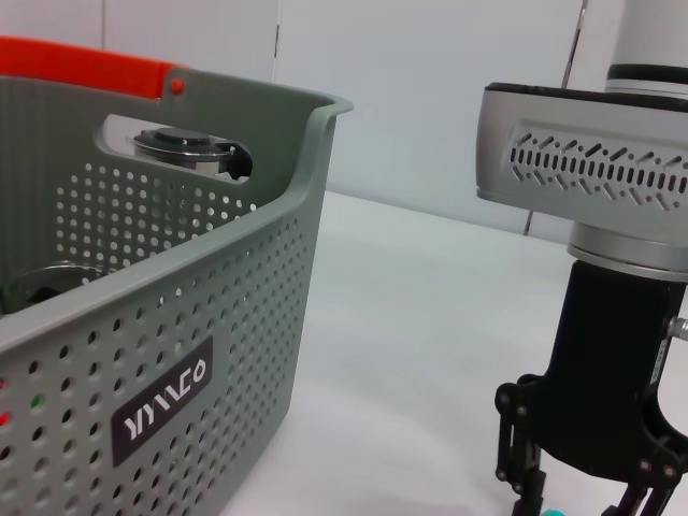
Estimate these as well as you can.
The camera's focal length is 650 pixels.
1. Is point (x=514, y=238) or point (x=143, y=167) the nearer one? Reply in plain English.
Weighing point (x=514, y=238) against point (x=143, y=167) for camera distance, the nearer is point (x=143, y=167).
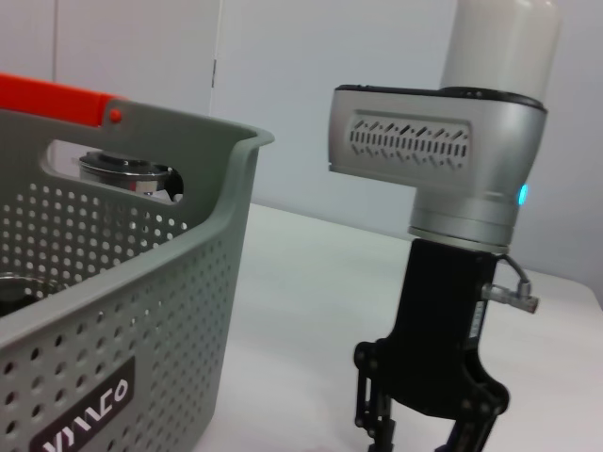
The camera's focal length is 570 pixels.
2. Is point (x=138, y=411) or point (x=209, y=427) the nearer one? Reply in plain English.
Weighing point (x=138, y=411) against point (x=209, y=427) for camera distance, the nearer is point (x=138, y=411).
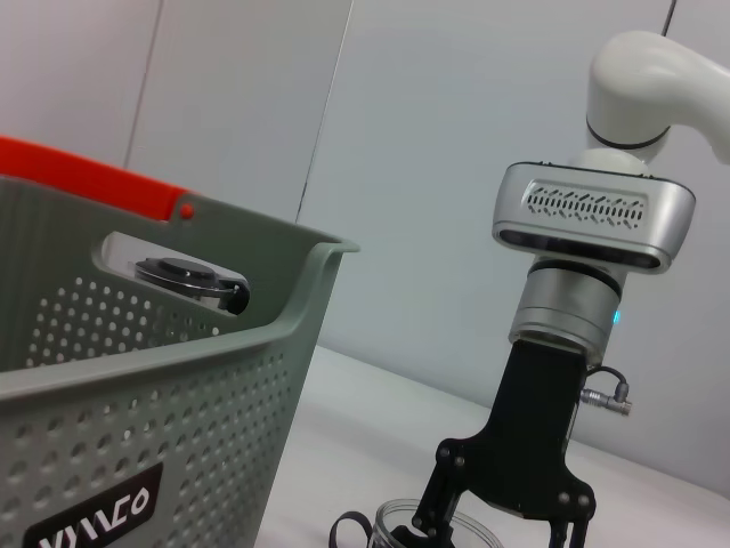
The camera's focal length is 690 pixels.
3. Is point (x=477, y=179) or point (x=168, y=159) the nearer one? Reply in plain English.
Weighing point (x=477, y=179) against point (x=168, y=159) for camera distance, the nearer is point (x=168, y=159).
